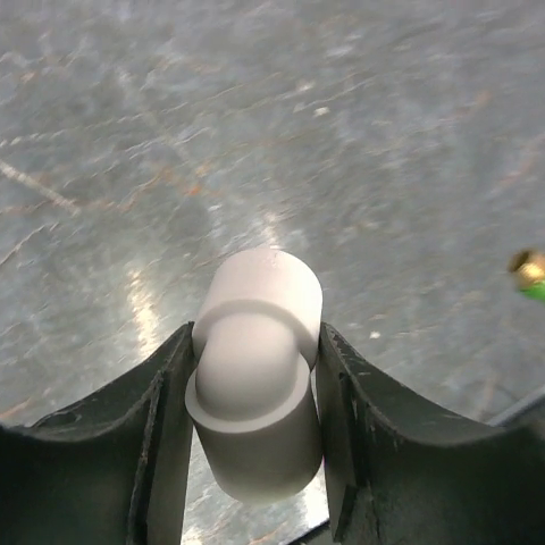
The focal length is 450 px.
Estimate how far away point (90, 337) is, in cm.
27.6
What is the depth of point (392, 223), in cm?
41.6
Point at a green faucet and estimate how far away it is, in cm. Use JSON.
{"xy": [541, 275], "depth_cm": 23.9}
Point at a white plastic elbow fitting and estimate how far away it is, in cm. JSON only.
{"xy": [250, 402], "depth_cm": 10.6}
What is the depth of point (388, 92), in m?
0.406
